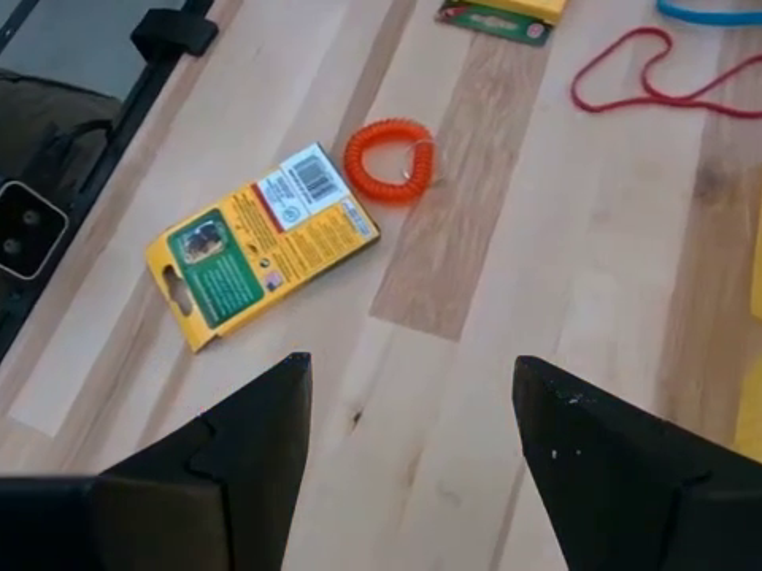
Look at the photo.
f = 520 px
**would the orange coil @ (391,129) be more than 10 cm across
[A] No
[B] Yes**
A

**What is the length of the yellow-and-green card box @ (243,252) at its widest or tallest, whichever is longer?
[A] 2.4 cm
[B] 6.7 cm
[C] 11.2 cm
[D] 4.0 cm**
C

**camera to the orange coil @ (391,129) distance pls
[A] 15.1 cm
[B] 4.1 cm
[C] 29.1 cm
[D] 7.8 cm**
C

